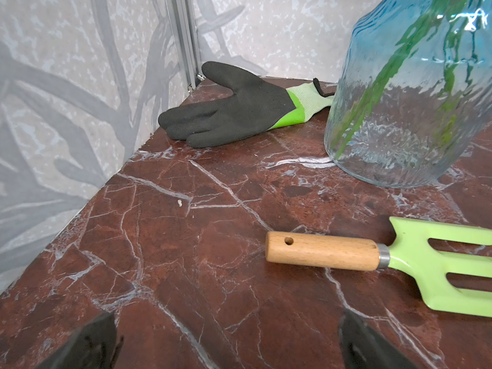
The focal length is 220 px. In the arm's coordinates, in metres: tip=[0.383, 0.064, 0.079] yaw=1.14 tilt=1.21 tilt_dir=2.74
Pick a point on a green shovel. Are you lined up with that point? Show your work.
Green shovel: pixel (323, 251)
Spot straight below the gripper: (233, 356)
Gap right in the picture: about 0.068 m
Gap up in the picture: about 0.056 m
Picture right, in the arm's axes = (cos(yaw), sin(yaw)) = (cos(1.14), sin(1.14)) = (0.418, 0.909)
Picture up, in the arm's axes = (-sin(yaw), cos(yaw)) = (-0.909, 0.418)
Move = gap right * picture right + gap up * picture up = 0.068 * (0.418, 0.909) + 0.056 * (-0.909, 0.418) = (-0.022, 0.085) m
New position = tip + move = (0.383, 0.064) + (-0.022, 0.085) = (0.361, 0.149) m
Length of the move = sqrt((-0.022)^2 + 0.085^2) = 0.088 m
Lined up (within 0.02 m)? 0.088 >= 0.02, so no
